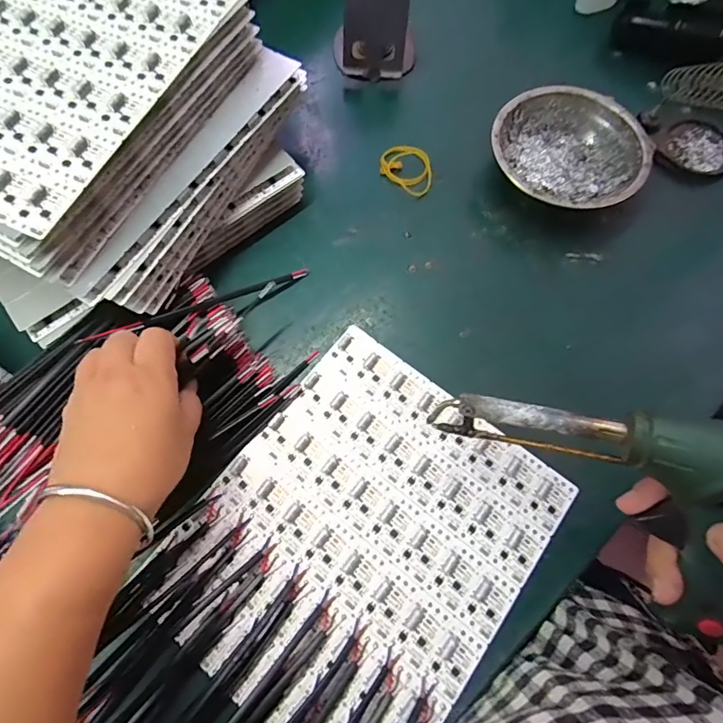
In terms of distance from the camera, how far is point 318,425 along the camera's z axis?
33.9cm

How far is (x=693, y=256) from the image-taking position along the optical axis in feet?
1.265

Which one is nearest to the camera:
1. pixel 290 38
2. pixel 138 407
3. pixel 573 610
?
pixel 138 407

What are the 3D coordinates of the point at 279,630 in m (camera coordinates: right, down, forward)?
(-0.052, 0.171, 0.296)

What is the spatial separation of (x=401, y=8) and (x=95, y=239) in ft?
1.087

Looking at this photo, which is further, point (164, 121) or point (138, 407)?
point (164, 121)

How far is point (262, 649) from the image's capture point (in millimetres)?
292

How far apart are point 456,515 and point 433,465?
0.036m

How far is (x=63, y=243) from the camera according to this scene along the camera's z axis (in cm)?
27.8

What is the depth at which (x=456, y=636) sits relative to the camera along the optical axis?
295 mm

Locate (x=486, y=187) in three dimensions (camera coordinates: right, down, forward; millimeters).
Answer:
(115, -160, 422)

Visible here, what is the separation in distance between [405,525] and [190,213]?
265 mm

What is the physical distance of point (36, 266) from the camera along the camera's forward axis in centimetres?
27.0

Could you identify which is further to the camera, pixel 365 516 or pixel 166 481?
pixel 365 516

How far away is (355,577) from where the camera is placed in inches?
12.04

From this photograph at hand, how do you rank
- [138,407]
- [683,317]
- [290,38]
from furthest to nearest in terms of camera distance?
[290,38], [683,317], [138,407]

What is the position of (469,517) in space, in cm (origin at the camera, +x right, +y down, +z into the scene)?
(7.4, 10.7, 32.0)

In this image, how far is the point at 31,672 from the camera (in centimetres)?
18.5

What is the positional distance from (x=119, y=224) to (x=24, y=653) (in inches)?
9.34

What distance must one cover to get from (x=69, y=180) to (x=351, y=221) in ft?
0.691

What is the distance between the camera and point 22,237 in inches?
10.22

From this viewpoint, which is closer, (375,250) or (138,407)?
(138,407)

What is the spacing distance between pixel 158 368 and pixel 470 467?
220 mm
